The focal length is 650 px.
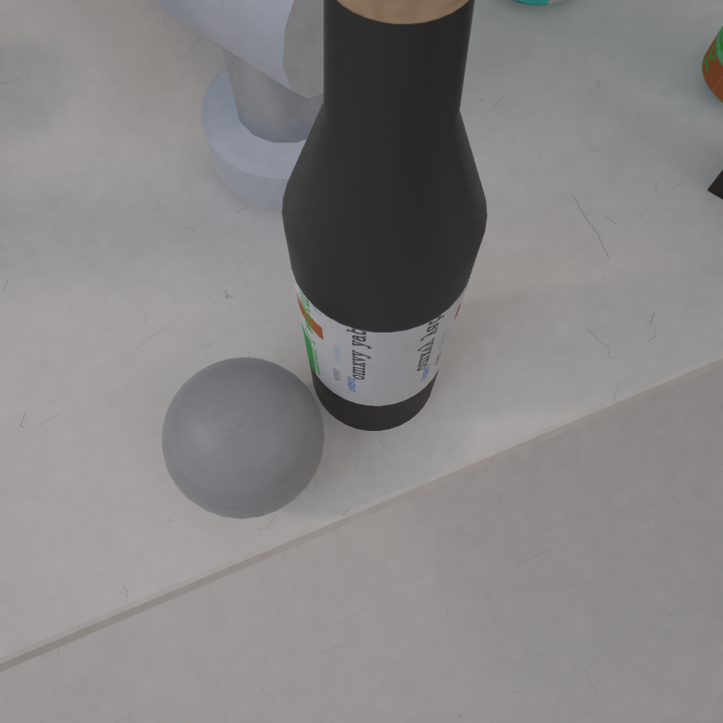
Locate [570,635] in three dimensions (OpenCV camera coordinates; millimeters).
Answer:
(317, 416, 982)

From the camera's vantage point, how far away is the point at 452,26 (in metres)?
0.118

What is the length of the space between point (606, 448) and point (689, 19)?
0.800m

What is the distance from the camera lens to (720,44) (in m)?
0.362

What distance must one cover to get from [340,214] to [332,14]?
5.0 centimetres

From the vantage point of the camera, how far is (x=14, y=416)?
1.011 feet

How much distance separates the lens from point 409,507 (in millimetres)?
1050

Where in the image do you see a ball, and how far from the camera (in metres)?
[243,437], 0.238 metres

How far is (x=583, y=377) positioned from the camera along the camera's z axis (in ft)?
1.041

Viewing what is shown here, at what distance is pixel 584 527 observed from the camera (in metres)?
1.040

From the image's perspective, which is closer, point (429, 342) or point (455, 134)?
point (455, 134)

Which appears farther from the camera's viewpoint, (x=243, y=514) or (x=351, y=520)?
(x=351, y=520)

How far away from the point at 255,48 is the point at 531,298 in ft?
0.580

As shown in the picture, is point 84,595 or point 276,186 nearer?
point 84,595

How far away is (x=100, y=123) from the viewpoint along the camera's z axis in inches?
14.65

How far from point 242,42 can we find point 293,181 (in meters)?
0.112

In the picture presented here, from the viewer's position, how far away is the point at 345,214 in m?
0.160

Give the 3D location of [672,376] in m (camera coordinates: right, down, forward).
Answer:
(0.153, 0.007, 0.319)
